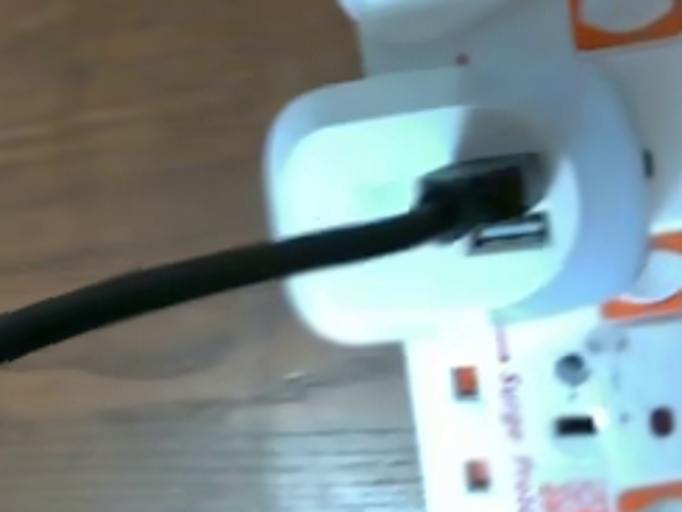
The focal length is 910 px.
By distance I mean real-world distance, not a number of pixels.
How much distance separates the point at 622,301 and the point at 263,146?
9.6 centimetres

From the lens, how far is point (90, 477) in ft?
0.879

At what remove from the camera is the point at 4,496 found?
0.279 m

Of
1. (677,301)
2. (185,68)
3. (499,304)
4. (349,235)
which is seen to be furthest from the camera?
(185,68)

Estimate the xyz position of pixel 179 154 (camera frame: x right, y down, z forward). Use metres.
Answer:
(-0.043, -0.027, 0.239)

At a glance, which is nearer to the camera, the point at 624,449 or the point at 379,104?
the point at 379,104

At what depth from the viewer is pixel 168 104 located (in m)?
0.237

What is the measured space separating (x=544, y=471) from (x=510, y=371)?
0.024 m

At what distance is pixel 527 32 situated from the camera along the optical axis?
182 millimetres

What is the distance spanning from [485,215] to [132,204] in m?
0.141

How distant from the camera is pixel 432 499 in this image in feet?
0.688

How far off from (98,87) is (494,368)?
12.8 cm

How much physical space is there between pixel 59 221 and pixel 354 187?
11.9cm

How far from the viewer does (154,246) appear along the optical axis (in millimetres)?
246

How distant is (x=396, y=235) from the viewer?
0.117 metres

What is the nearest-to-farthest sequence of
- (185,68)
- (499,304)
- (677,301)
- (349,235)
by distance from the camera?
(349,235) → (499,304) → (677,301) → (185,68)

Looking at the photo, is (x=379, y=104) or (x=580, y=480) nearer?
(x=379, y=104)

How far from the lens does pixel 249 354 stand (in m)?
0.245

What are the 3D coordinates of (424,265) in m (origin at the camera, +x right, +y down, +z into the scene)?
(0.015, 0.002, 0.167)

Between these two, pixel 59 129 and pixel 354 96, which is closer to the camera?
pixel 354 96

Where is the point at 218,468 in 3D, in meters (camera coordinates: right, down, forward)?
(-0.035, 0.061, 0.255)

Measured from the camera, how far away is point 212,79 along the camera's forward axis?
0.761 feet

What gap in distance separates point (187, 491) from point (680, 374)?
14.1 centimetres
